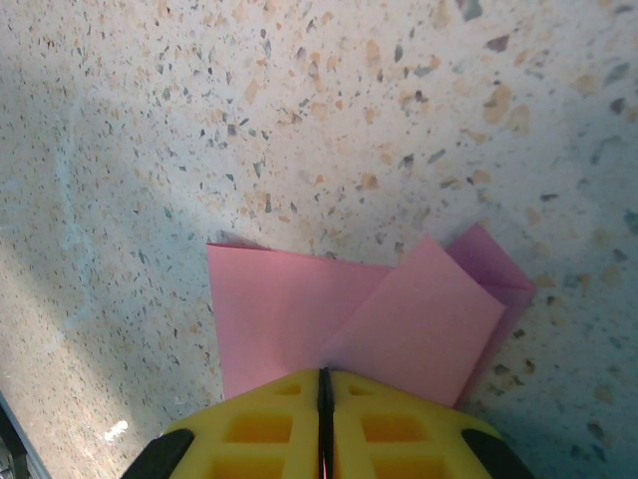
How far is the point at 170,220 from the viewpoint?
0.398 ft

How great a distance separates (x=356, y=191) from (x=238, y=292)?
46 millimetres

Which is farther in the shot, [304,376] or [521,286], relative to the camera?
[304,376]

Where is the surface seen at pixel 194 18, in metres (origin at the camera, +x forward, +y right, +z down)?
(0.096, -0.031, -0.056)

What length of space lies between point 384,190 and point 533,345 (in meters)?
0.04

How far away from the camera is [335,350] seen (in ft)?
0.29

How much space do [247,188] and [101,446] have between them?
0.650 ft

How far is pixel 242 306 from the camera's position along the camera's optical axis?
0.345 feet

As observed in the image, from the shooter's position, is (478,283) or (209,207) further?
(209,207)

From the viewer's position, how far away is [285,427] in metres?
0.07

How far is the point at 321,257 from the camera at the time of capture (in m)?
0.09

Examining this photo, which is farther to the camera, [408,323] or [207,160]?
[207,160]

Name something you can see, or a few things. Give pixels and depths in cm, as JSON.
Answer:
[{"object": "creased thin pink-red paper sheet", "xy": [298, 310], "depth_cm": 9.2}]

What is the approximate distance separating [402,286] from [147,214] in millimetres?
94

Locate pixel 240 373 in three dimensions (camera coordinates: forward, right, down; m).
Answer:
(0.112, -0.023, 0.038)

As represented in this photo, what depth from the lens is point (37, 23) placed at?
0.495 feet

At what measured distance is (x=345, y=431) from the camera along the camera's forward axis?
63 millimetres

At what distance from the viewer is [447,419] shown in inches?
2.58
